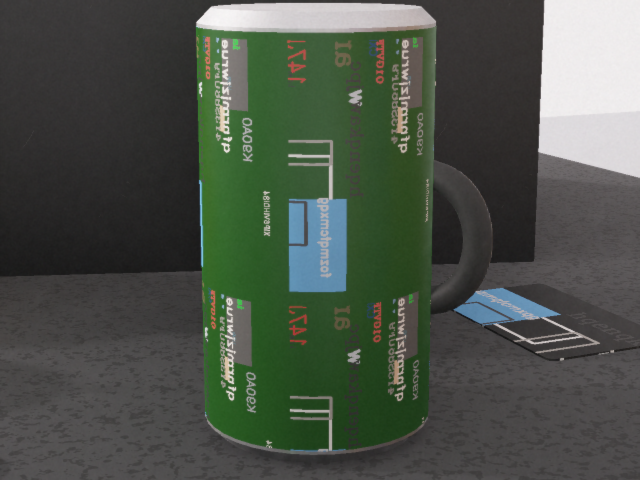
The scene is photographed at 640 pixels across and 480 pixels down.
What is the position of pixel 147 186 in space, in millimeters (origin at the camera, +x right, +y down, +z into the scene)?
(-75, -23, 526)

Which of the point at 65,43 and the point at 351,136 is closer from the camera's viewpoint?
the point at 351,136

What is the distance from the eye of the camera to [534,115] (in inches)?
21.16

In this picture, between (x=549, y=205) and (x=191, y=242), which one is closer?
(x=191, y=242)

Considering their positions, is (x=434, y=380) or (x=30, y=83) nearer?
(x=434, y=380)

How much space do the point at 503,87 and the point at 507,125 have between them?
1.7cm

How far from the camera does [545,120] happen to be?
232.59 inches

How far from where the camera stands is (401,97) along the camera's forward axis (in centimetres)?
31.5

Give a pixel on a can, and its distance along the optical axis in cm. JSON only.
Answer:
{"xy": [316, 225], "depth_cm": 31.4}

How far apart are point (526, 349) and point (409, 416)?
102mm

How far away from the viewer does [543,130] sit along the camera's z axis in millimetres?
5570

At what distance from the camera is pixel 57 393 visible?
1.269 feet

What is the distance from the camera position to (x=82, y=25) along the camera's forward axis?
0.508 meters

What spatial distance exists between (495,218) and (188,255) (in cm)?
13.8

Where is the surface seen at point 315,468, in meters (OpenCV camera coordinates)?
(-0.001, 0.062, 0.330)

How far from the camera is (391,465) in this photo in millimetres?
332

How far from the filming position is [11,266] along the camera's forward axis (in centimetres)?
52.7

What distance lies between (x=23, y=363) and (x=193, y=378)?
6.2 centimetres
